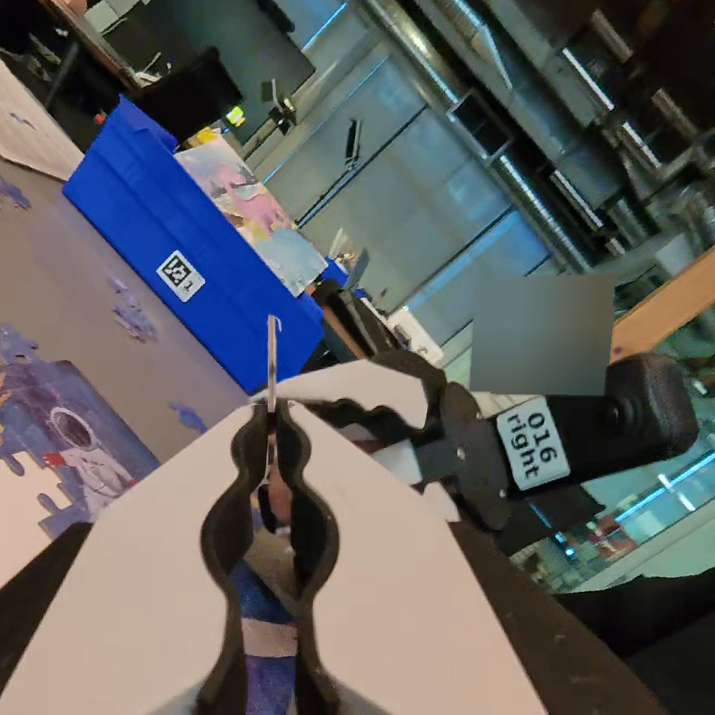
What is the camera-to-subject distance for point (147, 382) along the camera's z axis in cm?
41.5

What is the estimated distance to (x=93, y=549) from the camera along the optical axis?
8.1 centimetres

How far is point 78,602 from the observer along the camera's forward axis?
0.234ft

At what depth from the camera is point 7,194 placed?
1.499 ft

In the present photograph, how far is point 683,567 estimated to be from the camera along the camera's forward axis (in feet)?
13.445

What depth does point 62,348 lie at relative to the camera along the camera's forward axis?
1.124 feet

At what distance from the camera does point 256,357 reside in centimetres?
61.3

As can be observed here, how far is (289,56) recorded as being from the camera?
18.112ft
